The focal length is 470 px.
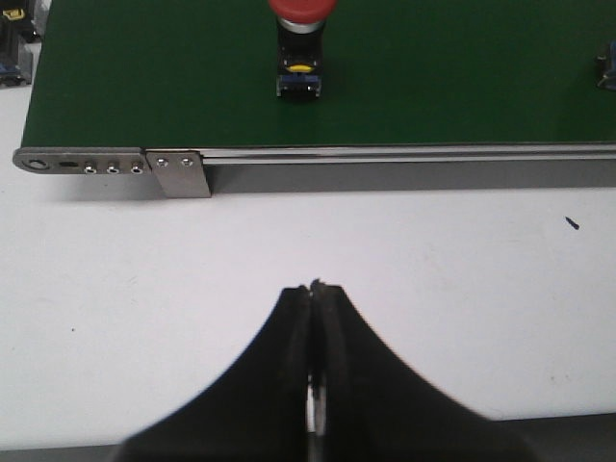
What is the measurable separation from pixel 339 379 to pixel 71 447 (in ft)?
0.936

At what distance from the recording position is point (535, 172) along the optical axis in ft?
1.262

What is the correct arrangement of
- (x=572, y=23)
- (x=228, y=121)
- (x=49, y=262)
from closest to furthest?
(x=228, y=121) < (x=49, y=262) < (x=572, y=23)

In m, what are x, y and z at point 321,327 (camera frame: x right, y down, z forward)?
(0.003, 0.025, 0.099)

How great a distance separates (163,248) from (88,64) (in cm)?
13.4

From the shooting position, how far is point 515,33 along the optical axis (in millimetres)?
349

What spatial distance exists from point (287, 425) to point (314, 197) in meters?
0.302

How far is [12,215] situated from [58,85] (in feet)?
0.345

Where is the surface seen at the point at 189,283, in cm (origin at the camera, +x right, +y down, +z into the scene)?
(-8.4, 5.2, 33.3)

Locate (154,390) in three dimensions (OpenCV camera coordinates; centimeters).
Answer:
(-9.9, 11.6, 30.5)

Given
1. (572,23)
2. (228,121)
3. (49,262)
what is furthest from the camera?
(572,23)

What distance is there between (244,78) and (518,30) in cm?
20.4

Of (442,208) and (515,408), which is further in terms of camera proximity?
(442,208)

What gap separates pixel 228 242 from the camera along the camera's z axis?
0.347m

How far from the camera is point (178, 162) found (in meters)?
0.305

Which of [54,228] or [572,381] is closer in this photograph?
[572,381]

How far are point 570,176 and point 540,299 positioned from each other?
0.362ft

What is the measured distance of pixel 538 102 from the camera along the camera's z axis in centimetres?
32.6

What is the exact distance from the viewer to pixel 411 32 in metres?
0.344

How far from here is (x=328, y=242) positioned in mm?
352

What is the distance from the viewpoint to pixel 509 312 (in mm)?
338

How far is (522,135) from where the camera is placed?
31.5cm

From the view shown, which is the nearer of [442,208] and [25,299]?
[25,299]
